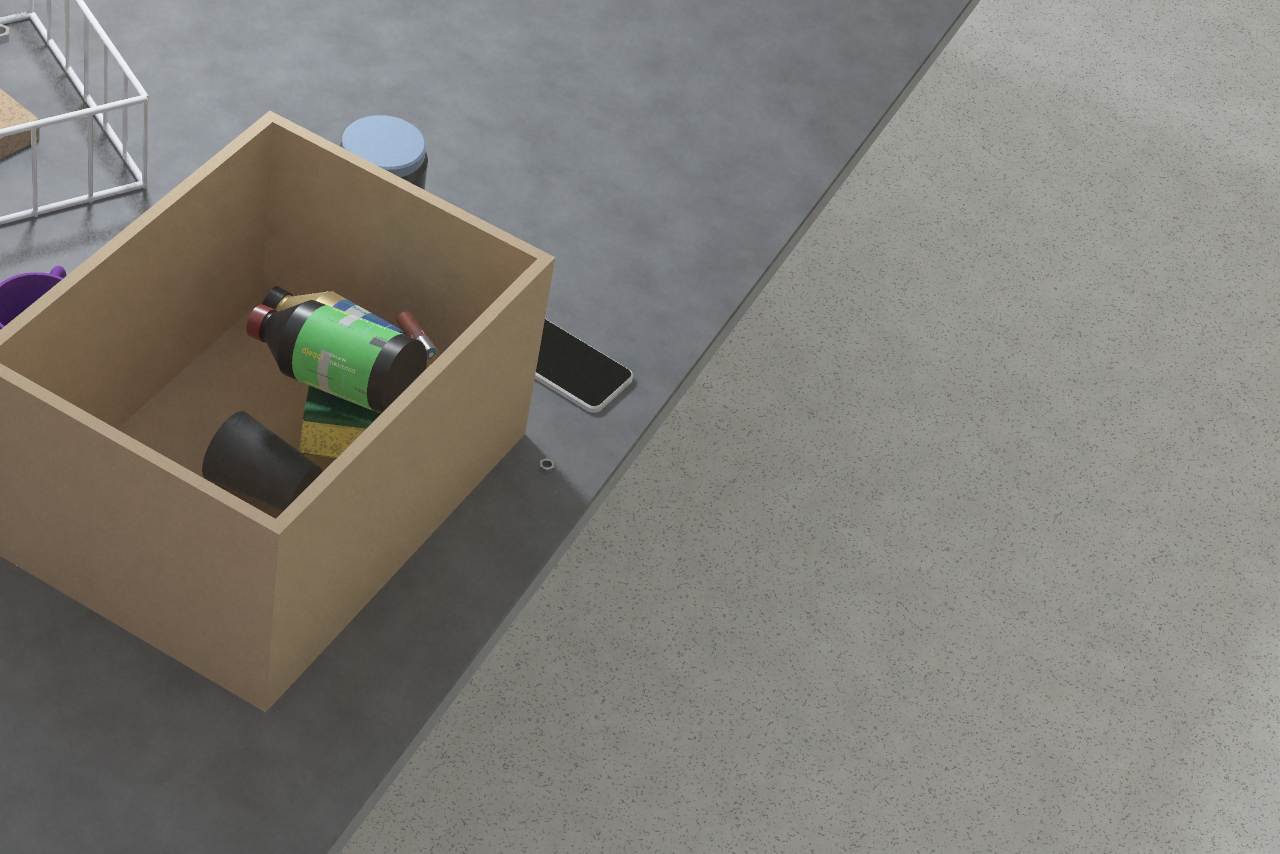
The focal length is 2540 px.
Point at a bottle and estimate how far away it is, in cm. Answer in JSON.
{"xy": [339, 352], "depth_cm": 212.4}
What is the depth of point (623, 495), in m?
3.172
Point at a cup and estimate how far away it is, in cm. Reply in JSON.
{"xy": [257, 462], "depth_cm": 218.0}
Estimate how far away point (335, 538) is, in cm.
202.7
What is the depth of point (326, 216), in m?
2.283
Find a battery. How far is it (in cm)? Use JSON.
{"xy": [416, 332], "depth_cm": 219.7}
